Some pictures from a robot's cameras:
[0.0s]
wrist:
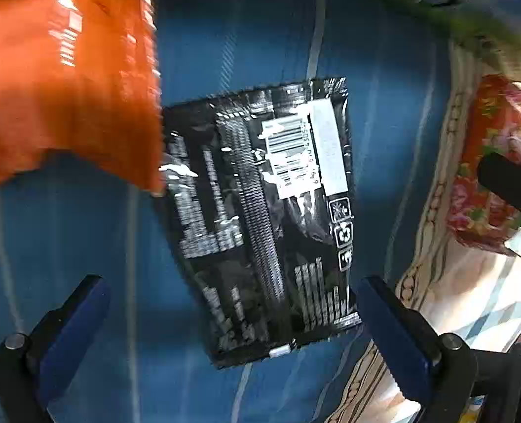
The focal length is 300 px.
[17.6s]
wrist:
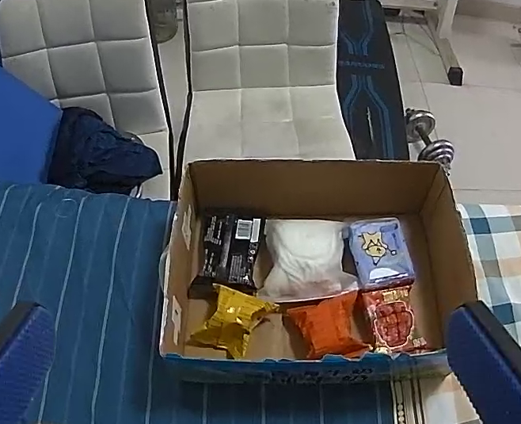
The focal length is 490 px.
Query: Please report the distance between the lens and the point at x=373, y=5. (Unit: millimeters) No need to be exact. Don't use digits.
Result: One thousand nine hundred forty millimetres.
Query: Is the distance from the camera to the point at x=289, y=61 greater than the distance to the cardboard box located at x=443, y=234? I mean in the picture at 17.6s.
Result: Yes.
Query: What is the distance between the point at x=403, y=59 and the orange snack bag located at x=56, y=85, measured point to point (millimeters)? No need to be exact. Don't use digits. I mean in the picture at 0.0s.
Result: One hundred sixty-three millimetres.
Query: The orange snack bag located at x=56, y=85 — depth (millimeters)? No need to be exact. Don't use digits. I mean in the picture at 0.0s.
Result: Seventy-four millimetres.
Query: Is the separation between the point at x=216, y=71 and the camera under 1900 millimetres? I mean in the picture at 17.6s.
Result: Yes.
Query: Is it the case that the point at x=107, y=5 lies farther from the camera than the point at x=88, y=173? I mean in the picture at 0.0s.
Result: No.
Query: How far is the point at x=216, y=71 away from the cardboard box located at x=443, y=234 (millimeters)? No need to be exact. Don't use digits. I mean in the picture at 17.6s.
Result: Eight hundred forty-seven millimetres.
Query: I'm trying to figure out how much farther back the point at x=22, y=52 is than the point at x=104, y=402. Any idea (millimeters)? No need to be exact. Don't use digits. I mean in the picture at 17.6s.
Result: Four hundred sixty-two millimetres.
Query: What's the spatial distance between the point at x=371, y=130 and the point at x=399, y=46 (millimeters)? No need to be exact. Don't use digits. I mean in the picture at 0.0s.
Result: Fifty-two millimetres.
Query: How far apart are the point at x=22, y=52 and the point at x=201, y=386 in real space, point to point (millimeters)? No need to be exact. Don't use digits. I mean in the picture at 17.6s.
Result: Eight hundred sixty-seven millimetres.
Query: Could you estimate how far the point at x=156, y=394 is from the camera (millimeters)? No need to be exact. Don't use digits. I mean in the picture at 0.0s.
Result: One hundred sixty-six millimetres.
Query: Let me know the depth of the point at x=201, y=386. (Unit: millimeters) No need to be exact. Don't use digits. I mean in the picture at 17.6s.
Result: Five hundred forty-three millimetres.
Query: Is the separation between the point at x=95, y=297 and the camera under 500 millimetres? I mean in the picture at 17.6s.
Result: No.
